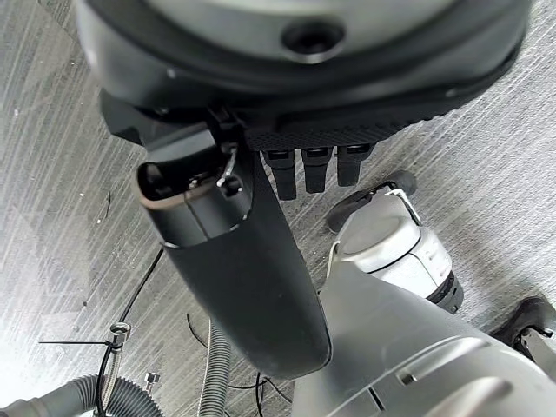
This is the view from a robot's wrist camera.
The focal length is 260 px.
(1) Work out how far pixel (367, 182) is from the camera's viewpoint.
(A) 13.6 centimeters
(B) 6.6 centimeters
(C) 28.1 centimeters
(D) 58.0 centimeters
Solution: D
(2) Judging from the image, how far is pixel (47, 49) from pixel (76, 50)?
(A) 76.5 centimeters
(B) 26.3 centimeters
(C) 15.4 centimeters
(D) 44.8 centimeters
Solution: C
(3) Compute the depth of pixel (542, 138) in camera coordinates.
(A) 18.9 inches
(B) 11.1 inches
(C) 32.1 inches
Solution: A
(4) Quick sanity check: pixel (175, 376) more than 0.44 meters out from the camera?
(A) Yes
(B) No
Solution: A
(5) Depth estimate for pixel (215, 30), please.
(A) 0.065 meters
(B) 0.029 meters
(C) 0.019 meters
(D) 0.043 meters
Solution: D
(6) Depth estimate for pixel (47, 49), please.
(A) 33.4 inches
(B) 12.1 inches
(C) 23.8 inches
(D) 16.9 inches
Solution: A
